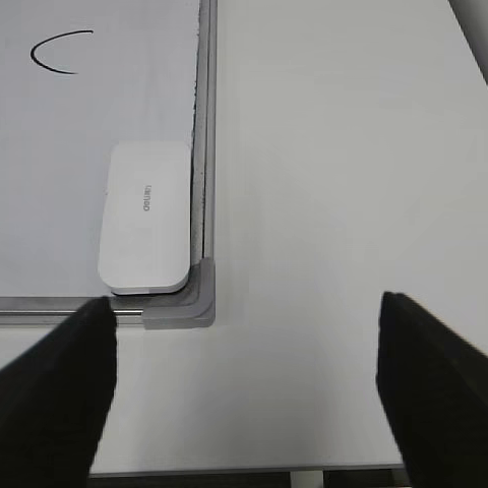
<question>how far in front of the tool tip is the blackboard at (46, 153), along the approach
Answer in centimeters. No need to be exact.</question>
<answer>31 cm</answer>
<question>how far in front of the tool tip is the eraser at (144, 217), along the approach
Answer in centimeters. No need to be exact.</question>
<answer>22 cm</answer>
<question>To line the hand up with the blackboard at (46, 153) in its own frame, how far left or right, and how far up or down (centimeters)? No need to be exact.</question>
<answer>left 16 cm, down 4 cm</answer>
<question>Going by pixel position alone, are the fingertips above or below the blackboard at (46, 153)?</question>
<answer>below</answer>
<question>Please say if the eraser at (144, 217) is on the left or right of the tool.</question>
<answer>left</answer>
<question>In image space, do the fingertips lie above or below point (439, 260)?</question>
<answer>below</answer>
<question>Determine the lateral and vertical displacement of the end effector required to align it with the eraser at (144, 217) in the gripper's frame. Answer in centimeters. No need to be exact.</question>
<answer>left 7 cm, down 7 cm</answer>
